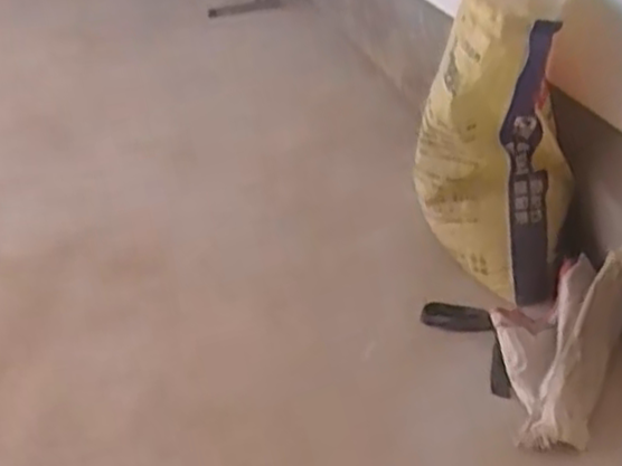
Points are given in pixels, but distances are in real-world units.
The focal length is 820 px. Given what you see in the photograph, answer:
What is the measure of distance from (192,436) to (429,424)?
0.45m

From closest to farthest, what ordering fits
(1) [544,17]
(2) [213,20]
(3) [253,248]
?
(1) [544,17], (3) [253,248], (2) [213,20]

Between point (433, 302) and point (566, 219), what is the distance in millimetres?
341

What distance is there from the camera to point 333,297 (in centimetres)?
181.4

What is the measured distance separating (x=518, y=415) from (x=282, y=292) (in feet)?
1.89

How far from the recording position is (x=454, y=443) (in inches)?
59.95

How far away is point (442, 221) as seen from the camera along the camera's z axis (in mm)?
1717

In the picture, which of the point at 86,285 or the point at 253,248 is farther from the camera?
the point at 253,248

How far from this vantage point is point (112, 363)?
5.446ft

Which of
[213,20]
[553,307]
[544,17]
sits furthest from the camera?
[213,20]

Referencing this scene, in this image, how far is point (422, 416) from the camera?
5.185ft

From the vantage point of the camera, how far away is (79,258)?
72.73 inches

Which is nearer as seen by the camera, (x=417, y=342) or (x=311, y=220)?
(x=417, y=342)

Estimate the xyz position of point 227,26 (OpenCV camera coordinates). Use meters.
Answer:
(-0.257, -0.638, 2.509)

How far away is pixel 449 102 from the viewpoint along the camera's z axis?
1.57 metres

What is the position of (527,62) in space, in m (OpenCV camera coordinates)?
(0.387, -0.306, 1.444)

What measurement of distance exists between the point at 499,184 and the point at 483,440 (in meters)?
0.51

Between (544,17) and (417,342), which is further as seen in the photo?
(417,342)

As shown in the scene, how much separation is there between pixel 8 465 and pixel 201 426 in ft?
1.16

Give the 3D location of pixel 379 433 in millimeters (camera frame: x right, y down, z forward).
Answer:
(131, 380, 1559)

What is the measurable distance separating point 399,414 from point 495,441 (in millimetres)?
190

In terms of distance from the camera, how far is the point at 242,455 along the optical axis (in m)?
1.53

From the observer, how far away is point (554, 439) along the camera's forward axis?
1.45 m
